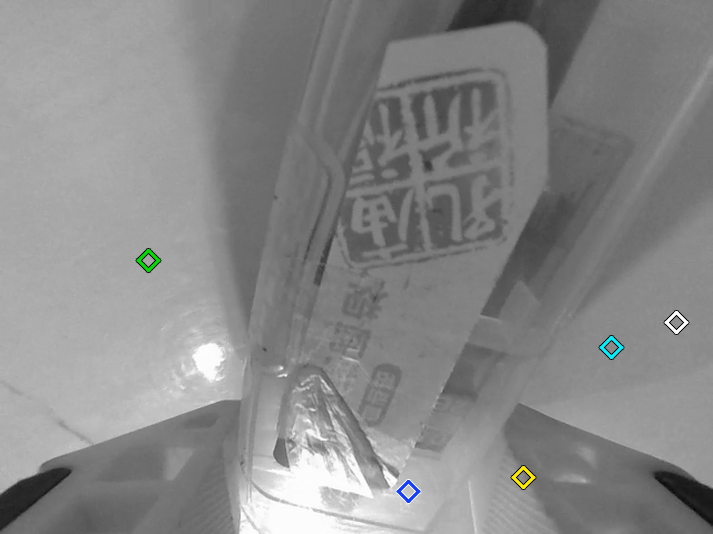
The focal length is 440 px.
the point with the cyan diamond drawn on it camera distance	8.4 centimetres
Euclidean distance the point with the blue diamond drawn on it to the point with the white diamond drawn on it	6.0 centimetres
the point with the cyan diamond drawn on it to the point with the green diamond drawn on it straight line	9.1 centimetres
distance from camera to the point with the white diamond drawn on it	8.0 centimetres
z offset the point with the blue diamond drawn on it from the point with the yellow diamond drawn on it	2.0 centimetres
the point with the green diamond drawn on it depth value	8.2 centimetres
